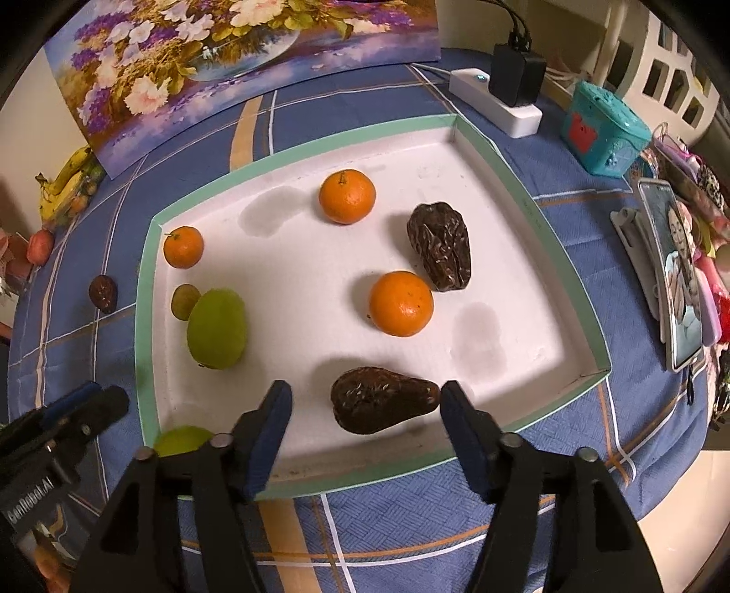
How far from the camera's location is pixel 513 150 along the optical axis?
20.8 cm

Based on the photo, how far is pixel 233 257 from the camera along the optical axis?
7.67 inches

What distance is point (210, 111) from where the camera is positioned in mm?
288

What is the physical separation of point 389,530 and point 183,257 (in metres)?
0.235

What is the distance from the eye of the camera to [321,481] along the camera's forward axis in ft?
0.437

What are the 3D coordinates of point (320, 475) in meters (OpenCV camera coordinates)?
(-0.025, 0.094, 0.142)

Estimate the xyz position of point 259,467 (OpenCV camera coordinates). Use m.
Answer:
(-0.032, 0.047, 0.072)

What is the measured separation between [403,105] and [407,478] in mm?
334

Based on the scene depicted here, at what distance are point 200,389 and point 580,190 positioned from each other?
0.358m

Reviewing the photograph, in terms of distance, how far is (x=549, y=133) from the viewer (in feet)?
0.704

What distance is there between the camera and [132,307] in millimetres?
199

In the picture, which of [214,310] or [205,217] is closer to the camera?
[214,310]

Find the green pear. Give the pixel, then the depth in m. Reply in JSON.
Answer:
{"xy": [180, 440], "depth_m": 0.127}

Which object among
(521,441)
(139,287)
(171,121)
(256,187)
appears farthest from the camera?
(171,121)

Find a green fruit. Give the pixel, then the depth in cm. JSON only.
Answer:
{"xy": [217, 329], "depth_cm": 14.2}

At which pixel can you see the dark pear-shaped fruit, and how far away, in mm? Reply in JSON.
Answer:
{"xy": [383, 399], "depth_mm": 122}

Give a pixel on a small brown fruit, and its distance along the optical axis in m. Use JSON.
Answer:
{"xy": [184, 301], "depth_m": 0.167}

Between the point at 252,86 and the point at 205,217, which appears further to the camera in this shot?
the point at 252,86

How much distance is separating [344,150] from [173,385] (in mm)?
229

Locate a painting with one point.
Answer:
(237, 59)

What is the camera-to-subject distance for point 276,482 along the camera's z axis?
5.58 inches

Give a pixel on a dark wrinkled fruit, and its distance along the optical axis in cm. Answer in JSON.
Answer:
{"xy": [439, 247], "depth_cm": 15.0}

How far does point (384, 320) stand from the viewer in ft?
0.473
